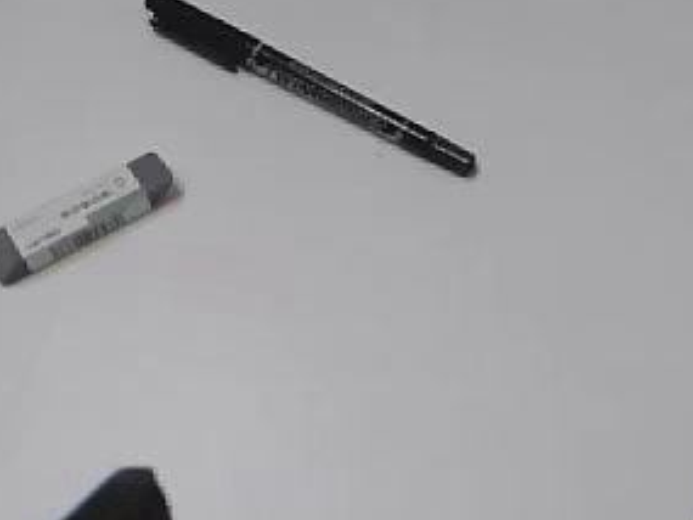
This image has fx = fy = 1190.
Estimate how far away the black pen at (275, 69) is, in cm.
44.4
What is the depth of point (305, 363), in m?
0.376
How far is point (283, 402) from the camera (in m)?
0.369
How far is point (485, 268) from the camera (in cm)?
39.3
